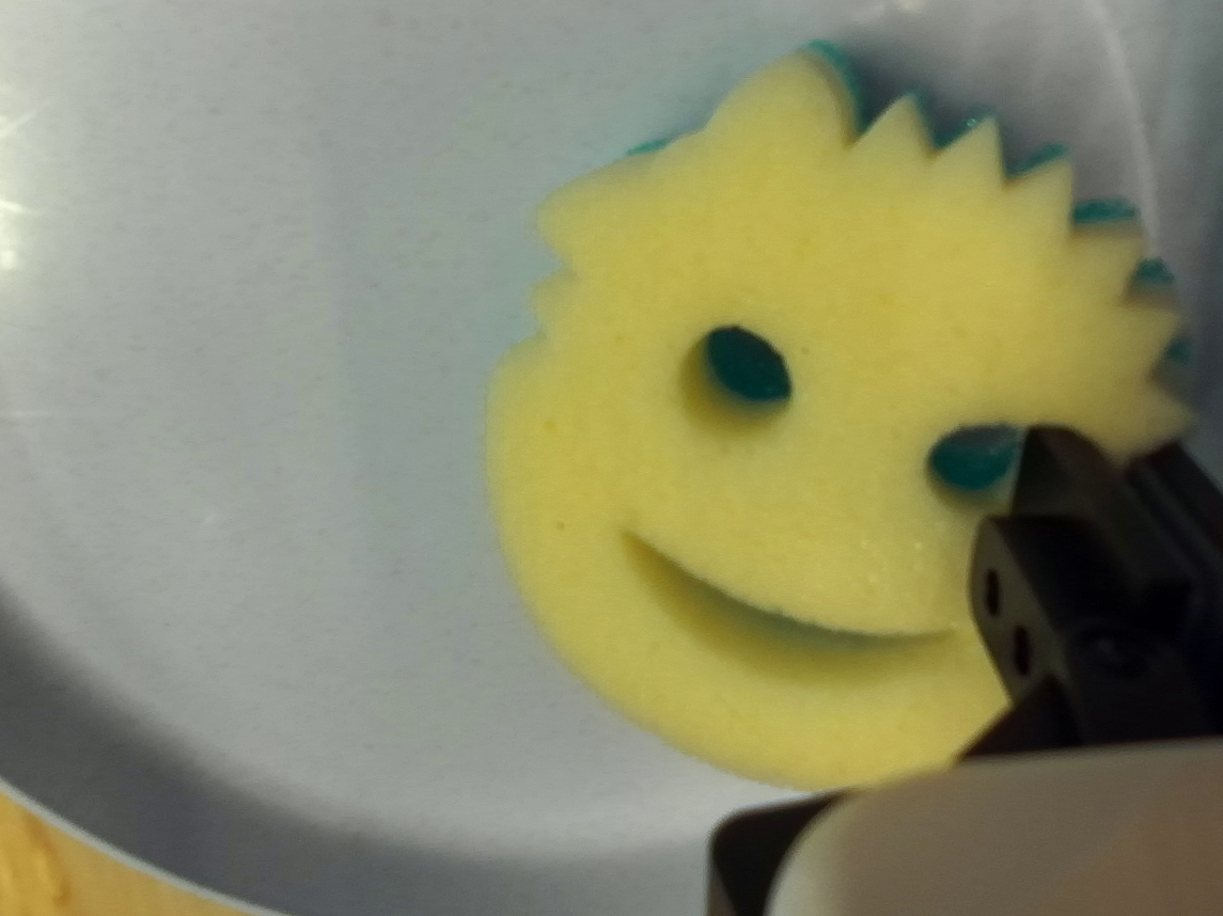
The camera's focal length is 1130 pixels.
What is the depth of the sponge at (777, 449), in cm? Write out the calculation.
Physical span ~ 9.9 cm
Edges: (612, 705), (993, 119)
Span in the image = sqrt((993 - 612)**2 + (705 - 119)**2) = 699 px
Depth = focal length * physical span / span in the image = 1130 * 9.9 / 699 = 16.0 cm
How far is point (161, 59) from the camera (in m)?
0.168
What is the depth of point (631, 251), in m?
0.153
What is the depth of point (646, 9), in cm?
16.7
